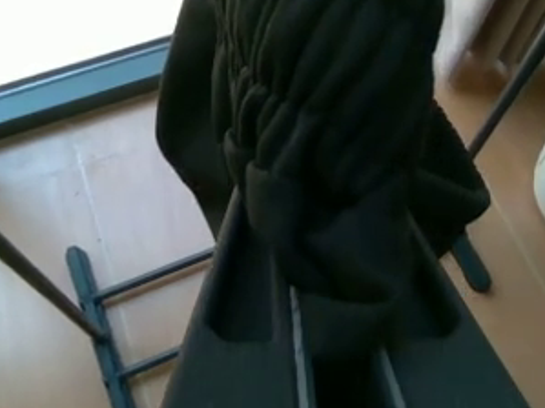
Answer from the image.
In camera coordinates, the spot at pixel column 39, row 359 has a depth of 43in.
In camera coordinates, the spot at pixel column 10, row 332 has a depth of 44in.
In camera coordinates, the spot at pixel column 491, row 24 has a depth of 51in.
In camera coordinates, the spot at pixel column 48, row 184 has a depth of 49in.
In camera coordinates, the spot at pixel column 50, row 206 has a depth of 48in.
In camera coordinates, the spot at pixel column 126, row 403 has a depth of 42in.
